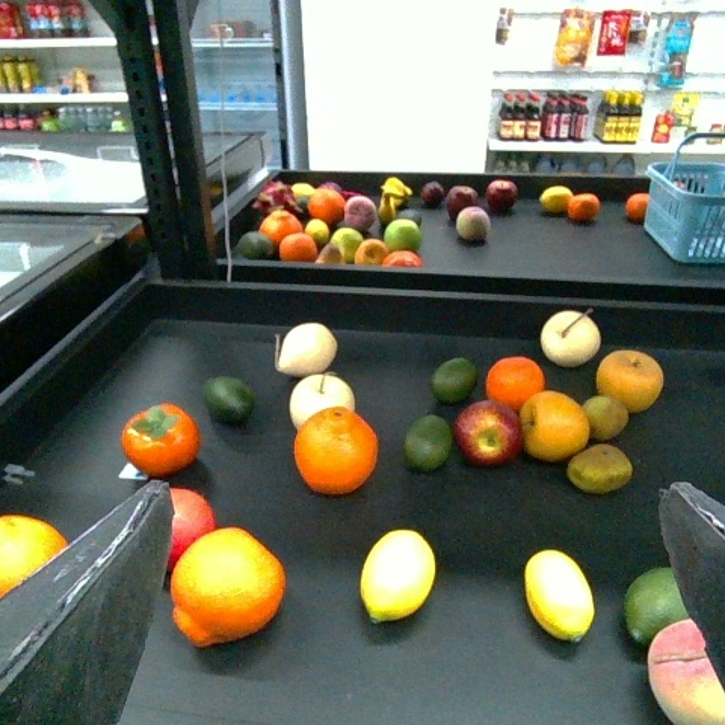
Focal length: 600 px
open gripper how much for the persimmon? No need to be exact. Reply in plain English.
Maybe 9 cm.

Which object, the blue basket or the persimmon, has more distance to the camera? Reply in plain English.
My answer is the blue basket.

